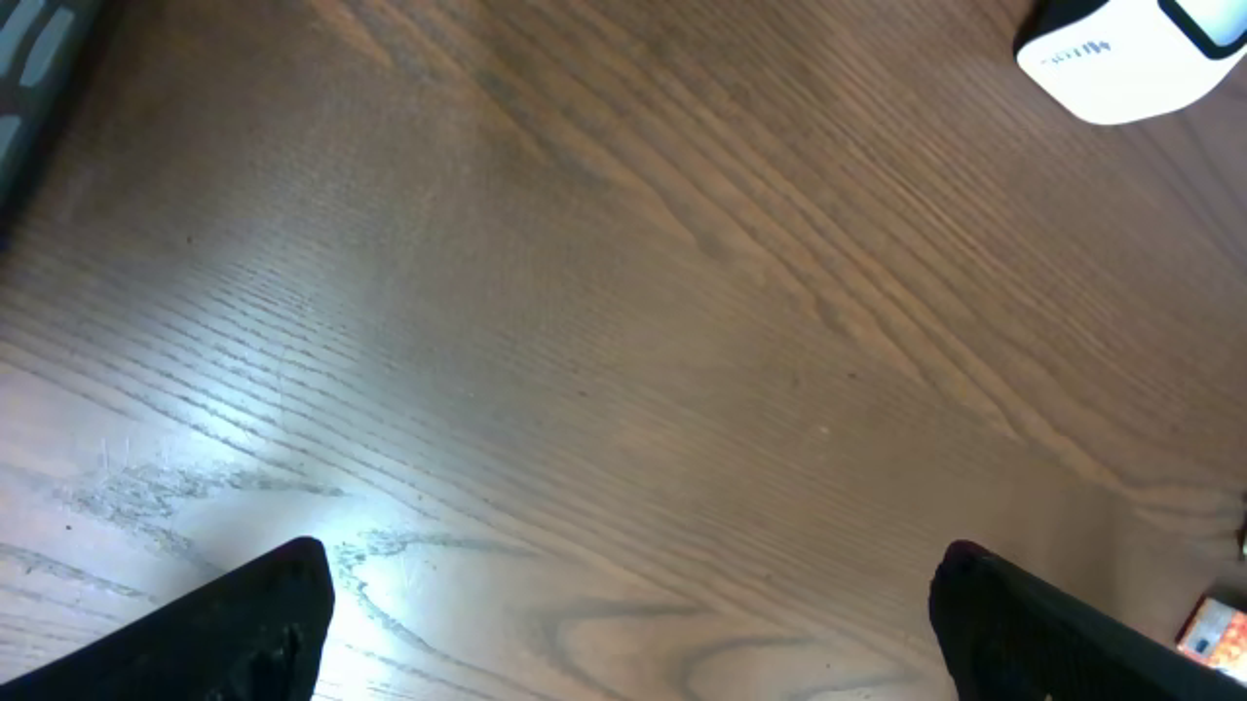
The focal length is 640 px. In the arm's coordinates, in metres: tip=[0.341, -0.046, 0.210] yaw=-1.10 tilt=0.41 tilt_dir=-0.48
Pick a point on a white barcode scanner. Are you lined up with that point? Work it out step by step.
White barcode scanner: pixel (1127, 57)
Spot straight below the gripper: (468, 325)
Gap right in the picture ≈ 0.326 m
Gap up in the picture ≈ 0.134 m
Picture right, in the arm's axes = (cos(yaw), sin(yaw)) = (cos(-1.10), sin(-1.10)) = (0.454, -0.891)
Picture up, in the arm's axes = (-sin(yaw), cos(yaw)) = (0.891, 0.454)
Move = gap right × picture right + gap up × picture up = 0.326 × (0.454, -0.891) + 0.134 × (0.891, 0.454) = (0.267, -0.230) m
Target = tip + move = (0.341, -0.046) + (0.267, -0.230) = (0.608, -0.276) m
Distance to move = √(0.267² + (-0.230)²) = 0.352 m
Lined up (within 0.02 m)? 0.352 ≥ 0.02, so no
